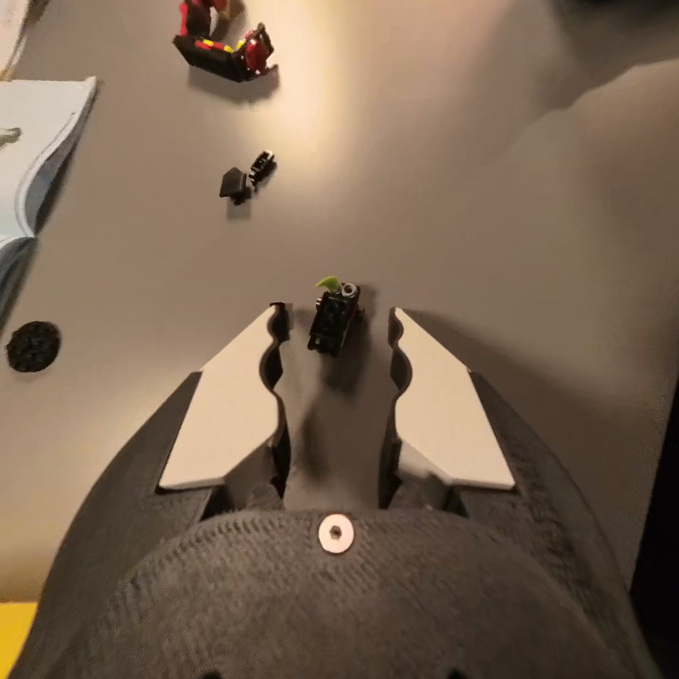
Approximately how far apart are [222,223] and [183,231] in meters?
0.027

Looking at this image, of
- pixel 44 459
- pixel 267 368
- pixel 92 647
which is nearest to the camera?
pixel 92 647

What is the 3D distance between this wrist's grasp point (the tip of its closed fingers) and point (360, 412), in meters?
0.054

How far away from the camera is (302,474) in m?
0.143

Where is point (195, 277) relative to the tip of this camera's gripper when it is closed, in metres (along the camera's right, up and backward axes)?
(-0.088, 0.023, -0.022)

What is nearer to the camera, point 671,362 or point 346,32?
point 671,362

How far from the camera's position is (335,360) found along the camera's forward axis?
15.3cm

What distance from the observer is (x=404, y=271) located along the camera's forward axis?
0.159 m

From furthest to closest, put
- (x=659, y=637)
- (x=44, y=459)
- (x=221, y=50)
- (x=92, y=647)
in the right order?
(x=221, y=50)
(x=44, y=459)
(x=659, y=637)
(x=92, y=647)

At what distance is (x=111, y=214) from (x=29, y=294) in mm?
74

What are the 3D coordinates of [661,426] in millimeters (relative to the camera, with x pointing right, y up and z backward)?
(145, -39, -128)

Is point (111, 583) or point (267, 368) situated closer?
point (111, 583)

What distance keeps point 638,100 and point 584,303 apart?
128 millimetres

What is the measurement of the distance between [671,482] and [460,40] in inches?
10.77

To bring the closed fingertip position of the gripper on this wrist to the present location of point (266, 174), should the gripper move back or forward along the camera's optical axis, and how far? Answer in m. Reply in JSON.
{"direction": "forward", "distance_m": 0.031}

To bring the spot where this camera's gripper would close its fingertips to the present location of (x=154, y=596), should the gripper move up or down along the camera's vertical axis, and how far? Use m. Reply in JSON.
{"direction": "down", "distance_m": 0.054}

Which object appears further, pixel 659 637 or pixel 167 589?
pixel 659 637

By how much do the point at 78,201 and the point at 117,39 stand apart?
0.484ft

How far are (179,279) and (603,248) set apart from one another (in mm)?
237

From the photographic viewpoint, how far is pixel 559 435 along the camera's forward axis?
132mm

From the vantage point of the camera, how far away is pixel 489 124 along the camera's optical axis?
17.1cm

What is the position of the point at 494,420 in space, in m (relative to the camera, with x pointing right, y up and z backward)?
(0.042, -0.022, -0.077)

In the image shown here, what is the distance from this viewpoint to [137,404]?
161 millimetres

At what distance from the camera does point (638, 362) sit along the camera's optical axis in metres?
0.135

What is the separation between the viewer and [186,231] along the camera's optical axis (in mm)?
182

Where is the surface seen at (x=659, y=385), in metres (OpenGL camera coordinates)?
(0.148, -0.021, -0.132)

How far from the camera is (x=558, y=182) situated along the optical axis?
6.23 inches
